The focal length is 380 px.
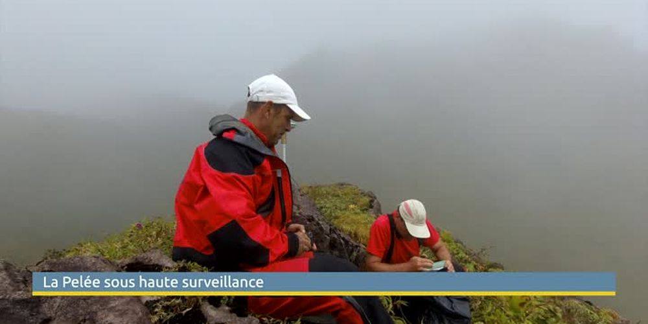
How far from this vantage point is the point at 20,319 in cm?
250

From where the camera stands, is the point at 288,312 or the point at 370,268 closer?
the point at 288,312

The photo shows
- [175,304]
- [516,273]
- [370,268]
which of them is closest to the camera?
[175,304]

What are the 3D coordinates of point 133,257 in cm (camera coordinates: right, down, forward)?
(-170, 85, 335)

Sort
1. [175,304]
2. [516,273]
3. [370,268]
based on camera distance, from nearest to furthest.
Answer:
[175,304] → [516,273] → [370,268]

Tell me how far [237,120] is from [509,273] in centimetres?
292

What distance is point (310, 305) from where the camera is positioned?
287 cm

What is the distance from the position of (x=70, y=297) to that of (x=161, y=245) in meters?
1.89

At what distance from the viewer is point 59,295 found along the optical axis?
2.67m

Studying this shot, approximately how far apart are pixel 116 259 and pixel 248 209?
2381 mm

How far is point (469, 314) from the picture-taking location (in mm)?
4340

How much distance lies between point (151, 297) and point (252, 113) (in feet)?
5.47

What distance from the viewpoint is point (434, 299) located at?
4.39 meters

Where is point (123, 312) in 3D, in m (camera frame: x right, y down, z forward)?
(-1.37, 1.03, 2.57)

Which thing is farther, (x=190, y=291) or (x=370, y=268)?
(x=370, y=268)

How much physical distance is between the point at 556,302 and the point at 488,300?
6.59 feet

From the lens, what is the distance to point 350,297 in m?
2.83

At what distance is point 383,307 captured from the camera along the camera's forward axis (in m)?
3.03

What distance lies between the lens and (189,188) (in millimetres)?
2980

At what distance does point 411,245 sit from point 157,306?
3401mm

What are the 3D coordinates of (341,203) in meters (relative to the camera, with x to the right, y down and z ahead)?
(0.76, 1.75, 16.02)

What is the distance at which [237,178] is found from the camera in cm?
281
